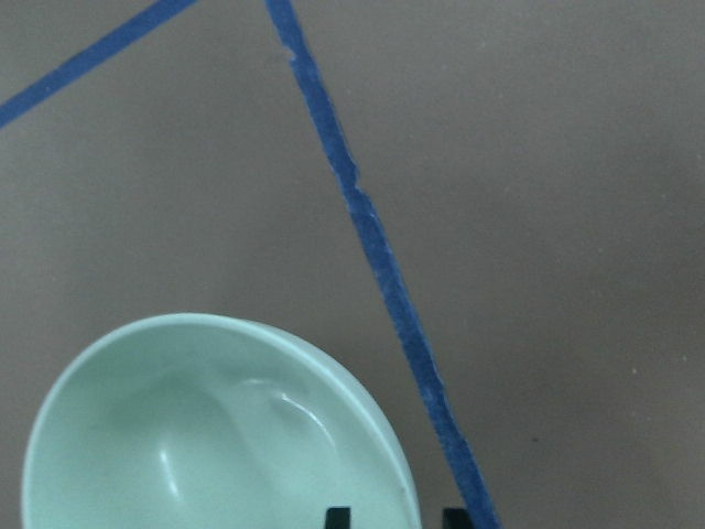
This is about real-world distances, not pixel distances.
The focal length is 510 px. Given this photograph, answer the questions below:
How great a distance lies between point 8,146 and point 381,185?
18.1cm

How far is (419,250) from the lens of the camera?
0.611 ft

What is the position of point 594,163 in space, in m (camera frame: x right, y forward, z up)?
(0.080, 0.170, 0.033)

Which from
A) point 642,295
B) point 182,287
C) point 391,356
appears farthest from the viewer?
point 182,287

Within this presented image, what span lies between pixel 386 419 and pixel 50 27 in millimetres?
226

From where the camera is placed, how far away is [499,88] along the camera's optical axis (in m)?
0.177

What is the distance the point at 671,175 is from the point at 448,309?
0.275ft

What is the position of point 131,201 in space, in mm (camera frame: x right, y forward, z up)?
(-96, 220, 27)

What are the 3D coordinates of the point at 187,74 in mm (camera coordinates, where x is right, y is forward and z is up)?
(-69, 211, 78)

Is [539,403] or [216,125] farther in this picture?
[216,125]

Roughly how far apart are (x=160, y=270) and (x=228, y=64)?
0.090 metres

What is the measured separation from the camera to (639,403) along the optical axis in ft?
0.551

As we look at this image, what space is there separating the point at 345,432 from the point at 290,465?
2.8 cm

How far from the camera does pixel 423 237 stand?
0.609ft

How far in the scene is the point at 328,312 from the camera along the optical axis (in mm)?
196

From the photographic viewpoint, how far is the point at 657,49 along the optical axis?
0.538 ft

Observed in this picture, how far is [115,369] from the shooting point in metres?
0.168

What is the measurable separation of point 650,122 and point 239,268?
15.6 centimetres

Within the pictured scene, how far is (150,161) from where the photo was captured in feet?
0.711

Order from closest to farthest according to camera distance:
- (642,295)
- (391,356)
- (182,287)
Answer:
(642,295), (391,356), (182,287)

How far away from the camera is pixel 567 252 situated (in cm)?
17.3

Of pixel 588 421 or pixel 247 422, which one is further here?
pixel 247 422

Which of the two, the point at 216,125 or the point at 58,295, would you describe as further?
the point at 58,295
